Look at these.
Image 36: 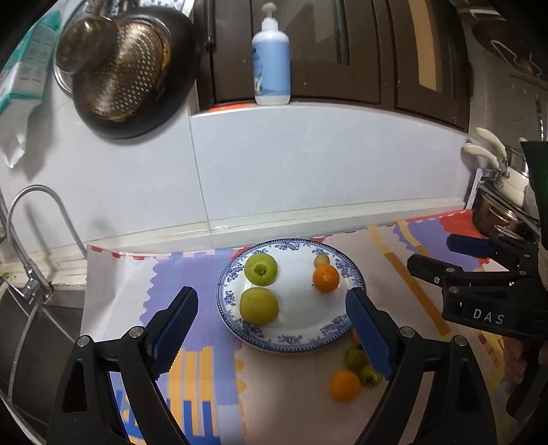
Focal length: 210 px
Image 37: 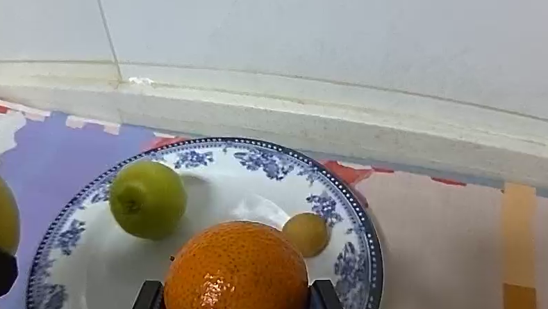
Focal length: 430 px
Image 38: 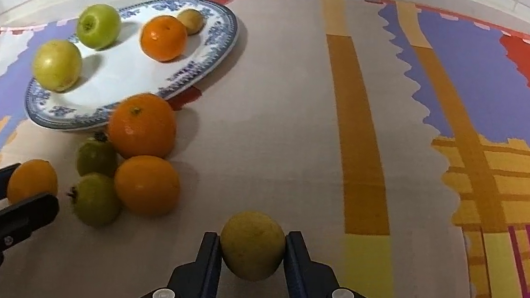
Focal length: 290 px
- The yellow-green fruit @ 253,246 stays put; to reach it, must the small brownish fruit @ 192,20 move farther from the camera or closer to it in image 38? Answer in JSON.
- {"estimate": "closer"}
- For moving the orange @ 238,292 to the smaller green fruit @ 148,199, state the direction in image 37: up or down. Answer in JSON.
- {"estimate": "up"}
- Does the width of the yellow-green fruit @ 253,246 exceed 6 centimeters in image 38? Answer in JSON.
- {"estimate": false}
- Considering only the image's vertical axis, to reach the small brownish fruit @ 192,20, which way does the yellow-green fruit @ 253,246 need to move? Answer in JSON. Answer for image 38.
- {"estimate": "up"}
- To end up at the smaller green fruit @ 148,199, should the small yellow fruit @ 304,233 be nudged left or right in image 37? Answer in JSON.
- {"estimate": "left"}
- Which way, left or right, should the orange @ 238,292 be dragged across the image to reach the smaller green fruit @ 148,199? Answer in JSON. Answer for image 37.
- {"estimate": "left"}
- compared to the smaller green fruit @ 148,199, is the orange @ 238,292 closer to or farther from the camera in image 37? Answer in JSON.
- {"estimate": "closer"}
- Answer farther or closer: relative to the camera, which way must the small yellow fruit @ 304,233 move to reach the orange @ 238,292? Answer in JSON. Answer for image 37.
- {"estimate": "closer"}
